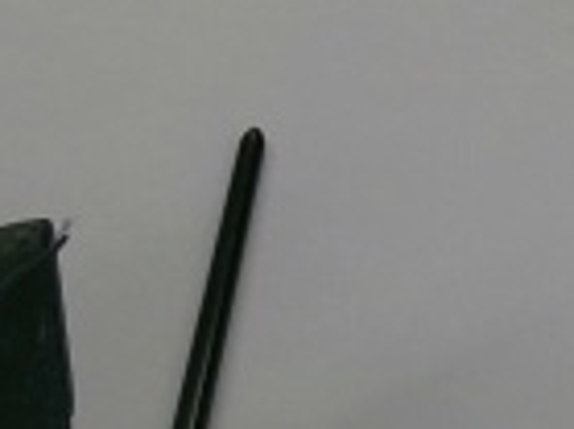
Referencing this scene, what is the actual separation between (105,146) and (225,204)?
0.043 meters

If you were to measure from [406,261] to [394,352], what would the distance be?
27 millimetres

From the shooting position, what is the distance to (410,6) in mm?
294

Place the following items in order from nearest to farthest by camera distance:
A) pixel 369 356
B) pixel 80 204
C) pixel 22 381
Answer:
pixel 22 381 → pixel 369 356 → pixel 80 204

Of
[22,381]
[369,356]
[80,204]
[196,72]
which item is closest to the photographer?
[22,381]

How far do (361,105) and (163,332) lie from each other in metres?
0.094

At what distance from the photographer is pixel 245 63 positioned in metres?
0.274

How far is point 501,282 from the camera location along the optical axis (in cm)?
22.0

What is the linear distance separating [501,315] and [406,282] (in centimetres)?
2.4

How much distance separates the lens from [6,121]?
256 millimetres

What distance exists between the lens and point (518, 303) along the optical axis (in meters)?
0.215

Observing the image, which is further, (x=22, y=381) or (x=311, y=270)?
(x=311, y=270)

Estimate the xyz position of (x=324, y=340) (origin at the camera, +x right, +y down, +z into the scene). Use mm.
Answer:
(9, 29, 208)

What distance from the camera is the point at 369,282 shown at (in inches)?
8.65

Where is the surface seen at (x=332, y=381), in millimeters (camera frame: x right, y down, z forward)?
(11, 38, 201)

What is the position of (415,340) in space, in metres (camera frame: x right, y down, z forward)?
(0.030, 0.030, 0.208)

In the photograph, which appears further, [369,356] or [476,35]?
[476,35]

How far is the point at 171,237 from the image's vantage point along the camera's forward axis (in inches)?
9.01

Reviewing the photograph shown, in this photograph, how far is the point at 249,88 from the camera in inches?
10.47

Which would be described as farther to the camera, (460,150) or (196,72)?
(196,72)

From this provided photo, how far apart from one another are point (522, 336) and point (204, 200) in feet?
0.291

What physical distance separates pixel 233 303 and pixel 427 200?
60mm

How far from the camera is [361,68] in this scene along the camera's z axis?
0.273 metres
